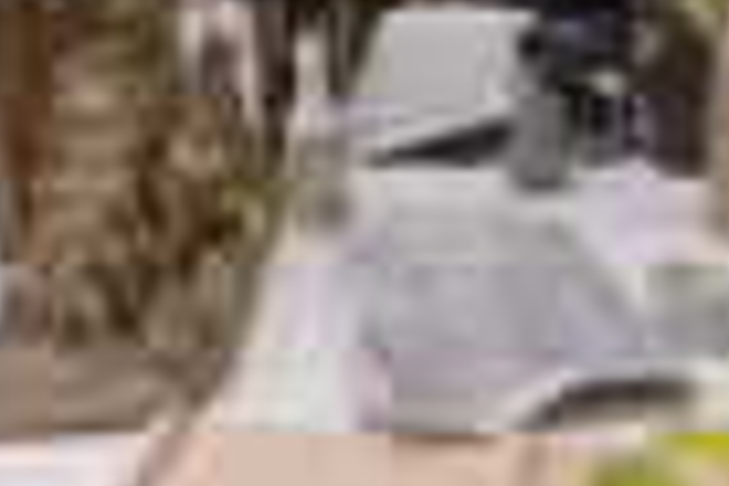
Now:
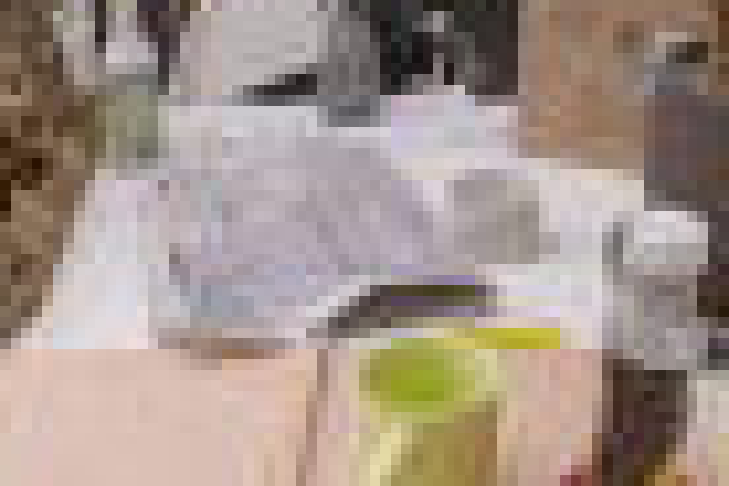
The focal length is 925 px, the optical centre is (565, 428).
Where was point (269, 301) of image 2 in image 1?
[470, 387]
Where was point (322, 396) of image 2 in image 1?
out of view
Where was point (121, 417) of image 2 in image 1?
out of view
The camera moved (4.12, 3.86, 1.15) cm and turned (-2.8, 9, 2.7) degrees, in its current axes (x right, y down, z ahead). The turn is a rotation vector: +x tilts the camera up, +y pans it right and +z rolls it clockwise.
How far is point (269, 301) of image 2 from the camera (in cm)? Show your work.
In image 1: (470, 387)
Lens distortion: too large to triangulate
Estimated depth ≈ 70.6 cm
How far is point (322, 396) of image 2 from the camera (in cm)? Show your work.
In image 1: out of view, so can't triangulate
Estimated depth ≈ 62.1 cm
